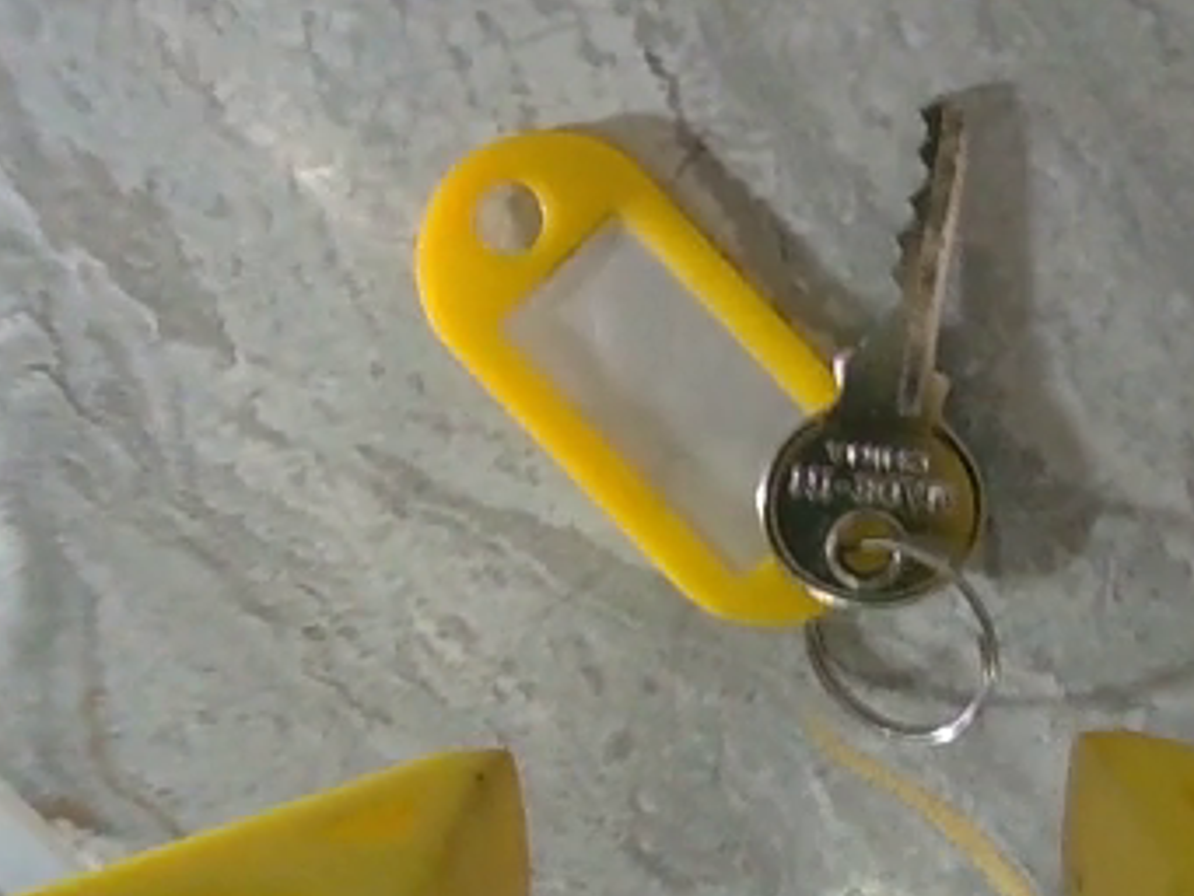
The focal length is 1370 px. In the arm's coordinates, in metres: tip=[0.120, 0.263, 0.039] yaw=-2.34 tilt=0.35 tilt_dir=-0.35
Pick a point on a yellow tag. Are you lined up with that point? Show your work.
Yellow tag: pixel (621, 369)
Going straight down, the gripper lands at: (839, 658)
Gap right in the image ≈ -0.018 m
Gap up in the image ≈ 0.026 m
Image right, in the arm's axes = (cos(yaw), sin(yaw)) = (cos(-2.34), sin(-2.34)) = (-0.696, -0.718)
Image up, in the arm's axes = (-sin(yaw), cos(yaw)) = (0.718, -0.696)
Move = gap right × image right + gap up × image up = -0.018 × (-0.696, -0.718) + 0.026 × (0.718, -0.696) = (0.031, -0.005) m
Goal = tip + move = (0.120, 0.263) + (0.031, -0.005) = (0.151, 0.258) m
Distance to move = √(0.031² + (-0.005)²) = 0.031 m
Lined up (within 0.02 m)? 0.031 ≥ 0.02, so no
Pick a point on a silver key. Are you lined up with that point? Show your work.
Silver key: pixel (884, 449)
Going straight down, the gripper lands at: (839, 658)
Gap right in the image ≈ 0.005 m
Gap up in the image ≈ 0.020 m
Image right, in the arm's axes = (cos(yaw), sin(yaw)) = (cos(-2.34), sin(-2.34)) = (-0.696, -0.718)
Image up, in the arm's axes = (-sin(yaw), cos(yaw)) = (0.718, -0.696)
Move = gap right × image right + gap up × image up = 0.005 × (-0.696, -0.718) + 0.020 × (0.718, -0.696) = (0.011, -0.018) m
Goal = tip + move = (0.120, 0.263) + (0.011, -0.018) = (0.131, 0.245) m
Distance to move = √(0.011² + (-0.018)²) = 0.021 m
Lined up (within 0.02 m)? 0.021 ≥ 0.02, so no
